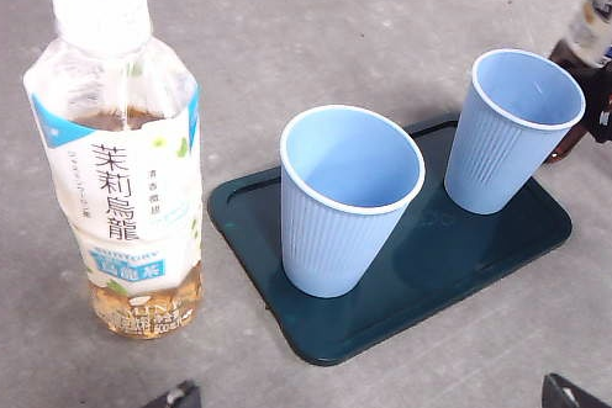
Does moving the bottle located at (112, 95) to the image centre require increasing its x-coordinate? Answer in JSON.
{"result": "yes"}

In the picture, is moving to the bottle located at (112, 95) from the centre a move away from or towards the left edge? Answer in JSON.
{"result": "towards"}

